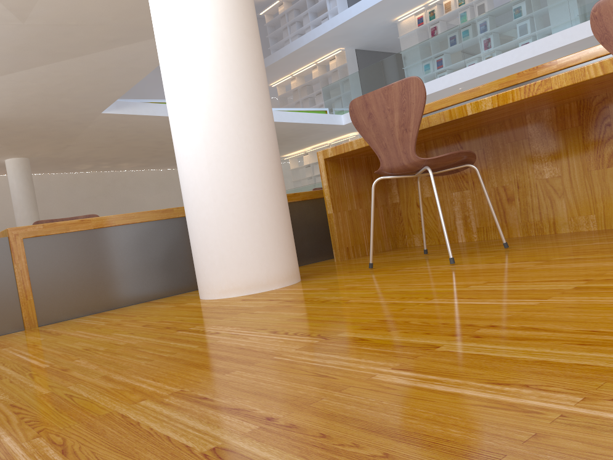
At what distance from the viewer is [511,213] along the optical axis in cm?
261

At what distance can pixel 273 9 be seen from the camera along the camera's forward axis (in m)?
15.0

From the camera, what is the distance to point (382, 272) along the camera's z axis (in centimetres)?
208

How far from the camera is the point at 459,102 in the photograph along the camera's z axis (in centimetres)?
278

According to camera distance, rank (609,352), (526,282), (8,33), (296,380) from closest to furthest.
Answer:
(609,352)
(296,380)
(526,282)
(8,33)

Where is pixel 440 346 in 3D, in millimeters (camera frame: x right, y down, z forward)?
(220, 192, 898)

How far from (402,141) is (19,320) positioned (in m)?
1.66

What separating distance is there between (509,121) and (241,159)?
1.30 metres

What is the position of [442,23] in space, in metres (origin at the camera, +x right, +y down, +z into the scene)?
(2.73, -4.15, 10.99)

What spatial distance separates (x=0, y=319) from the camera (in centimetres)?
213

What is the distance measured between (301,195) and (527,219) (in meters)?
1.20

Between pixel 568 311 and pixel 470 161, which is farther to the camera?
pixel 470 161

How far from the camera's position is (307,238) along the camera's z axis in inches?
123

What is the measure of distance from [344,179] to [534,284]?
1.76 meters

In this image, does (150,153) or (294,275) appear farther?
(150,153)

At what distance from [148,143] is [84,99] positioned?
330 centimetres

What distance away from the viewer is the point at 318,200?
10.5ft

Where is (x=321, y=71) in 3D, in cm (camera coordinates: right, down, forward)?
(39, -404, 1393)

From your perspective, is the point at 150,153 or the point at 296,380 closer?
the point at 296,380

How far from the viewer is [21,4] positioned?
492 centimetres

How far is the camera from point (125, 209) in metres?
13.6

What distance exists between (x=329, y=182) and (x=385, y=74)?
27.6 ft

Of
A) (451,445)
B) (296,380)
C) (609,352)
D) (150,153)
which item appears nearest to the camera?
(451,445)
